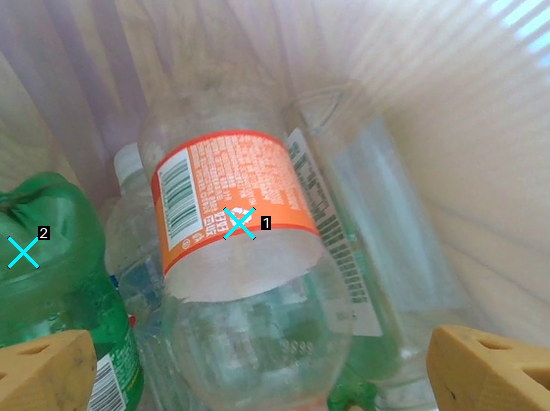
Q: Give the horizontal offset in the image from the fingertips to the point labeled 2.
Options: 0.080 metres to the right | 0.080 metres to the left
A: 0.080 metres to the left
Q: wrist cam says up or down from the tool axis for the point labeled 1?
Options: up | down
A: up
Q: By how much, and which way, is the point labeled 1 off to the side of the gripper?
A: 0.007 metres to the left
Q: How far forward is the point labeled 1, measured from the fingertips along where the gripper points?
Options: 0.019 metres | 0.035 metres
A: 0.035 metres
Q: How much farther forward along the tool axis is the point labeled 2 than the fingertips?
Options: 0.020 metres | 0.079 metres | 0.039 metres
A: 0.039 metres
